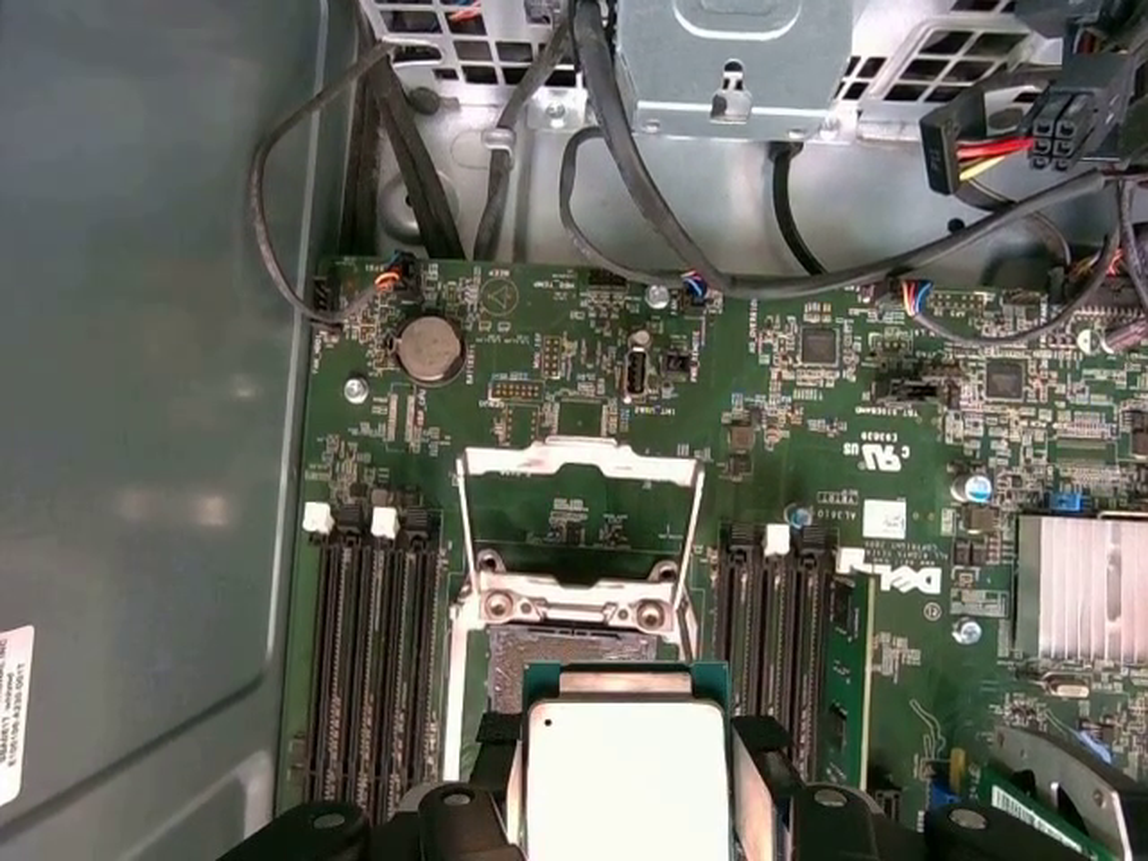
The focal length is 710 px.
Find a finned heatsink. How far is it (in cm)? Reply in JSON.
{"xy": [1080, 589], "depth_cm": 20.7}
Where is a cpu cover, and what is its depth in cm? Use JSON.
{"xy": [574, 463], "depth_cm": 22.8}
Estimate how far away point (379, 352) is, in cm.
22.9
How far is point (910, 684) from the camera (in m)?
0.217
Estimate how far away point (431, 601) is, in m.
0.220
